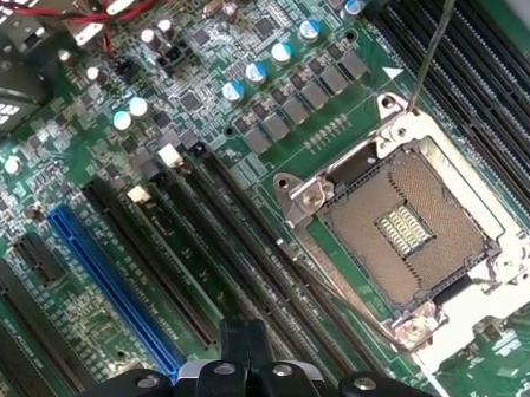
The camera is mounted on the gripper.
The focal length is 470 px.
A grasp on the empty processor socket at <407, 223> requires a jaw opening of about 4.9 cm.
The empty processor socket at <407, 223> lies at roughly 20.1 cm from the camera.
